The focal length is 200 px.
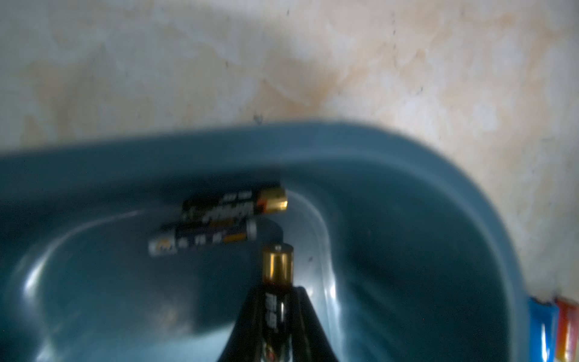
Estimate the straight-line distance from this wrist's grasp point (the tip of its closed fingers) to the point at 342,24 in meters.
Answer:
0.125

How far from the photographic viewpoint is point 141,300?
8.8cm

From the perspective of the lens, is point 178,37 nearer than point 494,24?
Yes

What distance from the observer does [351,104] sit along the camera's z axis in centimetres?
10.3

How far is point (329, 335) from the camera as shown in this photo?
0.342 ft

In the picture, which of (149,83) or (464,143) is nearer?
(149,83)

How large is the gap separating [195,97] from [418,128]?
116 millimetres

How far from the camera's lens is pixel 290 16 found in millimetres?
93

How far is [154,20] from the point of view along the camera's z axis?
8.2cm

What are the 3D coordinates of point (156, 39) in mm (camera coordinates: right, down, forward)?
(-52, -54, 83)

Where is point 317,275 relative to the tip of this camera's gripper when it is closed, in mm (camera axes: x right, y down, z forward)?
(17, -7, 5)

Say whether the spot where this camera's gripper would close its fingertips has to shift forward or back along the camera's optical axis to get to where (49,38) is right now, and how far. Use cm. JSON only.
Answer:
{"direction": "back", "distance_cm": 1.9}

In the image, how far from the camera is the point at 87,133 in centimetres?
8.1

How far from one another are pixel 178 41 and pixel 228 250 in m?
0.087

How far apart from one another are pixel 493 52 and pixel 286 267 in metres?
0.164

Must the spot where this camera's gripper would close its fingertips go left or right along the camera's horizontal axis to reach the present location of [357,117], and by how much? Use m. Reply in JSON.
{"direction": "right", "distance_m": 0.038}

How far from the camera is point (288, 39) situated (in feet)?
0.307

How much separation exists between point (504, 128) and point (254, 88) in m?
0.154

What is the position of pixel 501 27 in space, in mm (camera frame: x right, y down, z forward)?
(128, -84, 118)

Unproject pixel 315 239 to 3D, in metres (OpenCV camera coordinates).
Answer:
(0.016, 0.027, 0.098)

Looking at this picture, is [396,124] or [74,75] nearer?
[74,75]

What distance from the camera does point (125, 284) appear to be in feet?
0.282

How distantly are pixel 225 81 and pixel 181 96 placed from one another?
0.020 m

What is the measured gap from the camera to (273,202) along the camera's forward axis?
85 millimetres

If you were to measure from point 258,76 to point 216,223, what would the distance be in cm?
6.4
